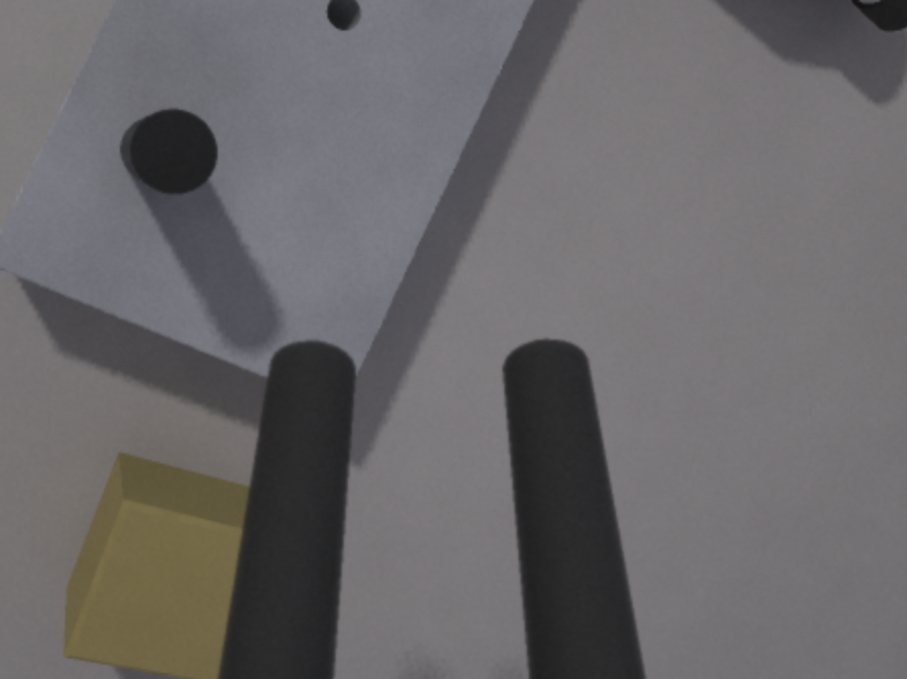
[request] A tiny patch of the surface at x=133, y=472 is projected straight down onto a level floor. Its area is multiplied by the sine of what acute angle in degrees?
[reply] ~0 deg
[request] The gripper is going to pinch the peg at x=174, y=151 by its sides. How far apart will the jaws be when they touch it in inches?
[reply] ~0.6 inches
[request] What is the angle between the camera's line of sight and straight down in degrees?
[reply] ~24 deg
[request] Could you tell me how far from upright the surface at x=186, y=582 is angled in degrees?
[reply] ~90 deg
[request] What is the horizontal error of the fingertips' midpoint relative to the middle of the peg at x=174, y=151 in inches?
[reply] ~1.2 inches
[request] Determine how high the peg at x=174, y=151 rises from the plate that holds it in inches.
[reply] ~2.1 inches
